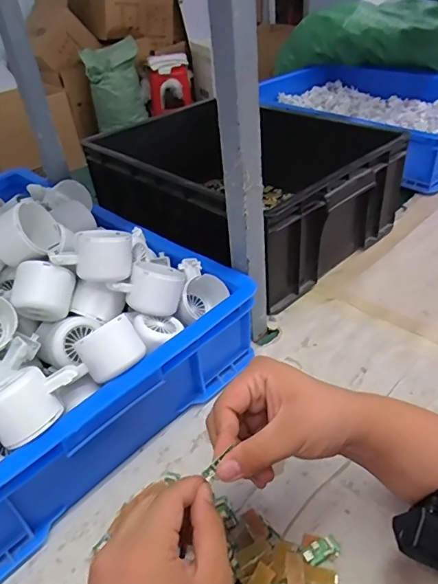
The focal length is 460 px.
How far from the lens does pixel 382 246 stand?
791 mm

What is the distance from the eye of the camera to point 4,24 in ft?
2.150

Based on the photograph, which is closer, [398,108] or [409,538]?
[409,538]

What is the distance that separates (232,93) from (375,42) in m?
1.080

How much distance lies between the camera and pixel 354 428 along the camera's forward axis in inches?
13.90

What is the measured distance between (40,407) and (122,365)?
0.269 ft

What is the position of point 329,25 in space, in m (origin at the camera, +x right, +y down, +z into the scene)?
(0.314, -0.754, 1.295)

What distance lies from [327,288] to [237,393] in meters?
0.382

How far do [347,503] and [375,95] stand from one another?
1216 mm

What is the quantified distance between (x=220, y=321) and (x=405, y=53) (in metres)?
1.138

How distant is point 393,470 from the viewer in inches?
14.50

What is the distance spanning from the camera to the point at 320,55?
1321 millimetres

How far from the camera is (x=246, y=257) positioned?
52.9cm

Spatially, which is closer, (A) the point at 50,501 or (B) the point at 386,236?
(A) the point at 50,501

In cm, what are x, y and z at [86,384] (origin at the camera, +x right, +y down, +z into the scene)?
(-12.6, 8.8, 43.5)

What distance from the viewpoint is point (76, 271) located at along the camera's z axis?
0.474 m

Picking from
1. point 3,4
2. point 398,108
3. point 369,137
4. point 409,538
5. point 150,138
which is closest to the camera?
point 409,538

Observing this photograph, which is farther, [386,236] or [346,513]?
[386,236]

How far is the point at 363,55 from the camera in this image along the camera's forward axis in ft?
4.240

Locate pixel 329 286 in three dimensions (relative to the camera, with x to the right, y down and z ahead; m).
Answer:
(0.170, -0.009, 0.704)

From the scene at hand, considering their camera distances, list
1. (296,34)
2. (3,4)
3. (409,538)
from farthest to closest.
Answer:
(296,34) > (3,4) > (409,538)

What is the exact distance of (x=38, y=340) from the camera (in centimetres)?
47.3

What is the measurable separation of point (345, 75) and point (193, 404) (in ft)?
3.799
